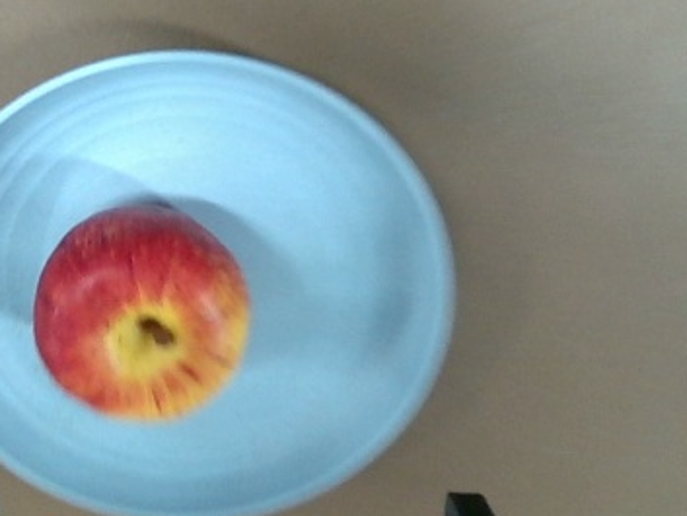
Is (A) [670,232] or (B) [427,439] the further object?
(B) [427,439]

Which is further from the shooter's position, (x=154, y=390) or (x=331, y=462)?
(x=331, y=462)

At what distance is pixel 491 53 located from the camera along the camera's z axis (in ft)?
0.932

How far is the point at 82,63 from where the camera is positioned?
26.3 centimetres

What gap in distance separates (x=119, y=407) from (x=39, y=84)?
12.0 cm

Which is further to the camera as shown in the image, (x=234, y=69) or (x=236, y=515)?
(x=236, y=515)

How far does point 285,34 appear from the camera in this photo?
0.883ft

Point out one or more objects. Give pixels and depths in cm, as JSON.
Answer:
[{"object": "light blue plate", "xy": [322, 265], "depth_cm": 30.1}]

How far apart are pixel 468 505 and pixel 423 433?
0.698 ft

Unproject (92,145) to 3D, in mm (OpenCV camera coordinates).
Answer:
(-91, -41, 265)

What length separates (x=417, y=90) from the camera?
0.285m

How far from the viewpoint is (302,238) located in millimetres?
294

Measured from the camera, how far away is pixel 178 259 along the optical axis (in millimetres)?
236

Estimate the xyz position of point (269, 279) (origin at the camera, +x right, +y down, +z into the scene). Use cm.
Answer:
(-3.0, 0.9, 30.0)

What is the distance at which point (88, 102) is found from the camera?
10.02 inches

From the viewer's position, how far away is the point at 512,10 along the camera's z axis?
10.96 inches

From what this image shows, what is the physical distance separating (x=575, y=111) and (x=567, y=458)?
170mm

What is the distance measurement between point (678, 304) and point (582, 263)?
0.169 feet
